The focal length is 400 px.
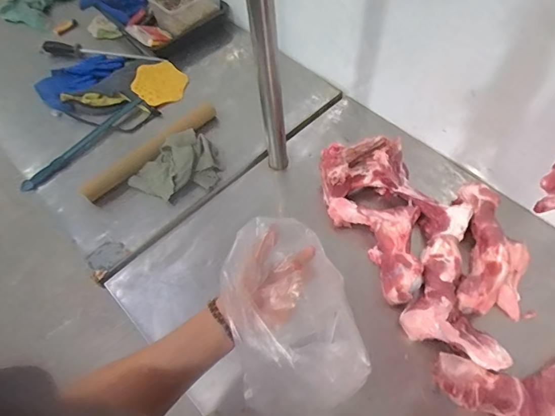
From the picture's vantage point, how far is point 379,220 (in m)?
0.871

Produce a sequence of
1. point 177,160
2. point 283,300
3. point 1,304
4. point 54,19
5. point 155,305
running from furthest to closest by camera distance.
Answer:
point 1,304 > point 54,19 > point 177,160 > point 155,305 > point 283,300

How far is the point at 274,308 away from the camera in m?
0.487

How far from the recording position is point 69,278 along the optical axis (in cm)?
166.1

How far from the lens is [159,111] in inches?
47.35

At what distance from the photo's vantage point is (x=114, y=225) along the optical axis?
1018 millimetres

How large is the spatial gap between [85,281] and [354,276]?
4.047ft

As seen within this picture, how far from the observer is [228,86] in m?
1.290

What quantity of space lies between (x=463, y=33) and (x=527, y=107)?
0.641ft

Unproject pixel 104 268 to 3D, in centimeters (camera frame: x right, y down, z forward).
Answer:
(-39.1, 13.6, 91.1)

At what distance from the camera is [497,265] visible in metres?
0.803

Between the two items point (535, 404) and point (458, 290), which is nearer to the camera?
point (535, 404)

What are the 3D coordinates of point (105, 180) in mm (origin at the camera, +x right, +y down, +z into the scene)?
(-425, -67, 998)

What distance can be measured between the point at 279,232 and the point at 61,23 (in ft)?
4.585

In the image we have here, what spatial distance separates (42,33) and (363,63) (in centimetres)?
123.6

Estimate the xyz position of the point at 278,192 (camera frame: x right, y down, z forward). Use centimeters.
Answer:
(0.3, -3.9, 101.4)

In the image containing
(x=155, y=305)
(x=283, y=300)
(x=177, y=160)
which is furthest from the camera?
(x=177, y=160)

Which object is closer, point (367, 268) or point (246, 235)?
point (246, 235)

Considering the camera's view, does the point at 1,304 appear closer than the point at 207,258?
No

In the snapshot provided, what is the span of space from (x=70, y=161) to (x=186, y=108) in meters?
0.365

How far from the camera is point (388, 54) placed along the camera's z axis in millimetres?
999

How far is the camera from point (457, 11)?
78.7cm

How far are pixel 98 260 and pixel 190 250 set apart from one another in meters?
0.206
